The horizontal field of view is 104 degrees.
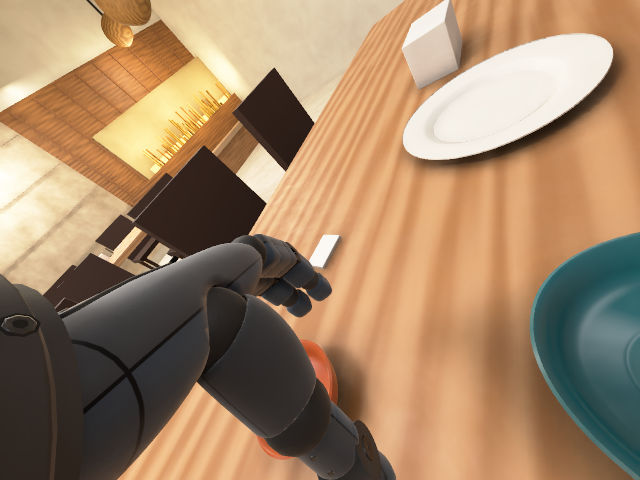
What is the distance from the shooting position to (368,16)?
12.221 feet

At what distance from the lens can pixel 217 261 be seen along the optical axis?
0.081m

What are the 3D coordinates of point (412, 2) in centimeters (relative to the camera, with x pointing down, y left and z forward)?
(-103.0, -40.1, 107.9)

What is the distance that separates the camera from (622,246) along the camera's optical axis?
151 mm

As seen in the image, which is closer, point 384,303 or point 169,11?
point 384,303

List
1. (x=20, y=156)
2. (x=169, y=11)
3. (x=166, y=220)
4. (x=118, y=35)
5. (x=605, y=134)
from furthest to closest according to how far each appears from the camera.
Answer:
1. (x=169, y=11)
2. (x=118, y=35)
3. (x=20, y=156)
4. (x=166, y=220)
5. (x=605, y=134)

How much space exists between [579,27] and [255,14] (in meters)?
5.407

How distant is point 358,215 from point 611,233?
0.268 m

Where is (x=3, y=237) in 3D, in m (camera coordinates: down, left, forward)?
(-0.031, 3.938, 3.096)

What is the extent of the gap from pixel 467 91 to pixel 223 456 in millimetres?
623

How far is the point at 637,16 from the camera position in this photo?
300mm

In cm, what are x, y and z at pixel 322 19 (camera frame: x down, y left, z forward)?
(-349.6, -4.0, 394.5)

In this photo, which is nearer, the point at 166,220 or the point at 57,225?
the point at 166,220

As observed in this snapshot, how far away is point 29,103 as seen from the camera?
3.384 meters

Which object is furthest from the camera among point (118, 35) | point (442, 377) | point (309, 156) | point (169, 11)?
point (169, 11)

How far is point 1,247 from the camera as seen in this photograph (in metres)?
3.076

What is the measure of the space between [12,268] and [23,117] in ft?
6.599

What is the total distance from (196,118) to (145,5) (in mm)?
2371

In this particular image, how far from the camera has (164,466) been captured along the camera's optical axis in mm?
333

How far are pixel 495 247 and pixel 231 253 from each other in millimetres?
250

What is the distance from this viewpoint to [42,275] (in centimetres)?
329.9

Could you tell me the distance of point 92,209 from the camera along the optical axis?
3734mm

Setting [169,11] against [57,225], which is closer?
[57,225]
